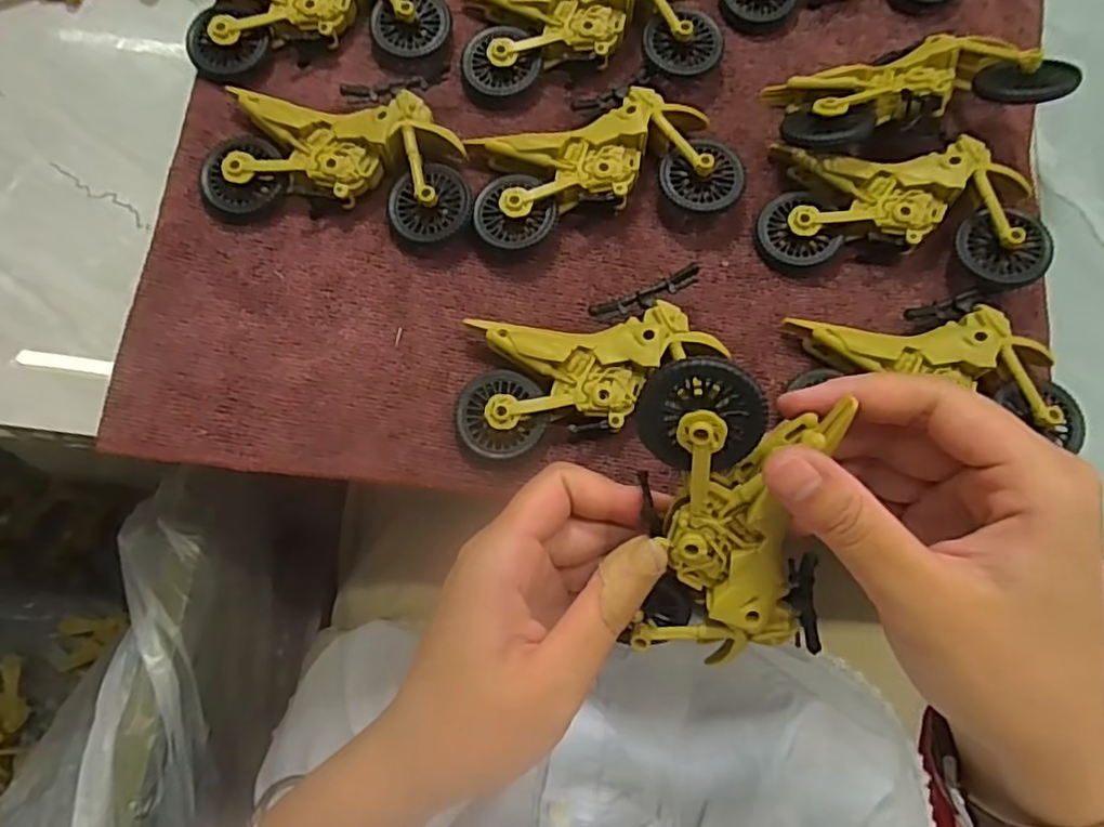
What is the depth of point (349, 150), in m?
0.283
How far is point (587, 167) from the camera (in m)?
0.285
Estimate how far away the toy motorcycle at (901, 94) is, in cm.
29.5
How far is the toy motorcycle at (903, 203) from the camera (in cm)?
29.1
